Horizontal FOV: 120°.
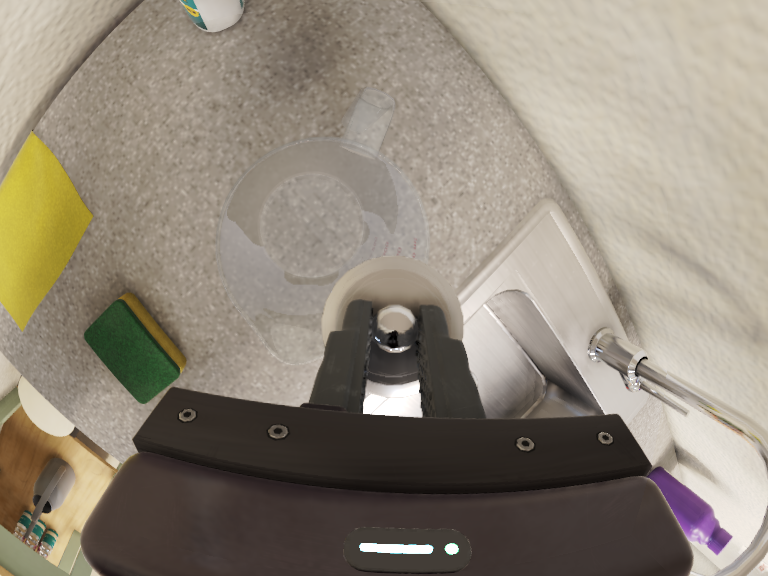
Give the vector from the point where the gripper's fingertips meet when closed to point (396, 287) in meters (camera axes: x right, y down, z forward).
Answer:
(0.001, -0.016, 0.005)

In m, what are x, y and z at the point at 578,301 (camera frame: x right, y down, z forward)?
(0.253, 0.018, 0.429)

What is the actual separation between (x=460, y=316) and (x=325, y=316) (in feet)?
0.21

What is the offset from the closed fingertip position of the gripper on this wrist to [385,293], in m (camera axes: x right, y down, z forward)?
(-0.004, -0.013, 0.004)

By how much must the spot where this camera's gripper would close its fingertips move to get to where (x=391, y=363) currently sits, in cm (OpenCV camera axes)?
(-0.1, 1.9, 0.2)

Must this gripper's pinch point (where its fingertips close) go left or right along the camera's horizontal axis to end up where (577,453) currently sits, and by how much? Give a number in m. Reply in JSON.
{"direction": "right", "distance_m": 0.036}

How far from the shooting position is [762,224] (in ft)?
0.55

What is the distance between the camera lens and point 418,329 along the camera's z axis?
0.493 ft

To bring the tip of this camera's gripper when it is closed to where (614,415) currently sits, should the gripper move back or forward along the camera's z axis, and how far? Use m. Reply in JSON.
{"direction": "back", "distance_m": 0.089}

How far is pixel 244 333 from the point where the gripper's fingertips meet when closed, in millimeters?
227

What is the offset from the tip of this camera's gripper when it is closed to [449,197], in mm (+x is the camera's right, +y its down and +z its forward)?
(61, -106, 192)

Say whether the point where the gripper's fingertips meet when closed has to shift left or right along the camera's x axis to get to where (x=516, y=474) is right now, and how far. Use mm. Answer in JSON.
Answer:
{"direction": "right", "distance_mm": 20}

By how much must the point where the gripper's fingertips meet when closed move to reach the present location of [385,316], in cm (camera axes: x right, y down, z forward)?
(-0.4, -0.4, -1.5)

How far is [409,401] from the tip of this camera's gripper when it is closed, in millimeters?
479

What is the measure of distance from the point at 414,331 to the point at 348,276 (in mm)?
43

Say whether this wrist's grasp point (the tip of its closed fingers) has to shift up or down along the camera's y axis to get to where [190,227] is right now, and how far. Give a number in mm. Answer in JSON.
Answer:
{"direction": "up", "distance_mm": 71}

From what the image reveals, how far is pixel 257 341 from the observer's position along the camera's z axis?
34.4 cm

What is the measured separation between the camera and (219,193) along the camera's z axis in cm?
30.1

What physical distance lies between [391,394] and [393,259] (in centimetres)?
6.4

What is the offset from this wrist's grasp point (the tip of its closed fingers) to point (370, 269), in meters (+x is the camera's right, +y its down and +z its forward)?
(-0.011, -0.024, 0.006)
